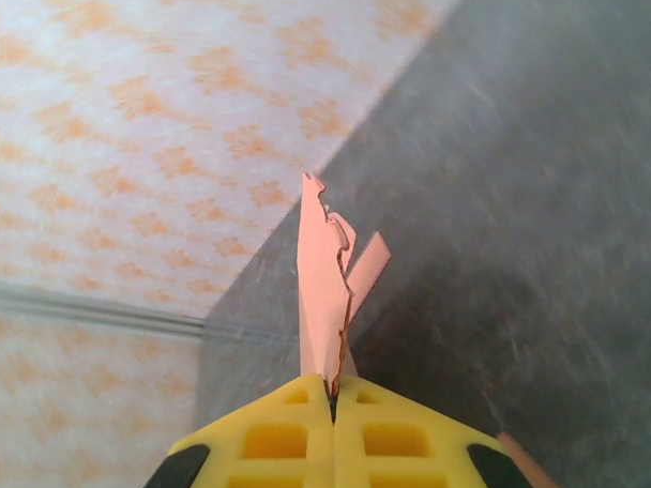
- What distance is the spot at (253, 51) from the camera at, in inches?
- 16 in
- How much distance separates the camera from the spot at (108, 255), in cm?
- 67 cm
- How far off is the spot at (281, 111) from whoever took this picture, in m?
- 0.46 m
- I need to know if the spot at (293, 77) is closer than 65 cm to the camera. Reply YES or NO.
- YES
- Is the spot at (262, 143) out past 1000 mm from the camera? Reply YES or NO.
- NO
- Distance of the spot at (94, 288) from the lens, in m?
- 0.75 m
